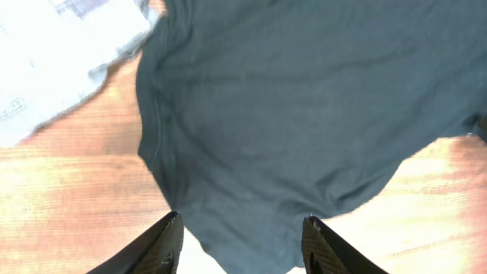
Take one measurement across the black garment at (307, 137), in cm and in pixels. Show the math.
Real span ≈ 41.8 cm
Opposite edges: (142, 137), (437, 137)
Span in pixels = 437 − 142 = 295 px
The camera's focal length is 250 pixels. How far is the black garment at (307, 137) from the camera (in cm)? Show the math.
Distance = focal length × real span ÷ span in pixels = 250 × 41.8 ÷ 295 = 35.4 cm
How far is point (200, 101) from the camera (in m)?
0.308
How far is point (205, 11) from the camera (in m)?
0.293
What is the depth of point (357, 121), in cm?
34.2
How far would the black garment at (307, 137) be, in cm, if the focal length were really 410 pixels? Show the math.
Distance = focal length × real span ÷ span in pixels = 410 × 41.8 ÷ 295 = 58.1 cm
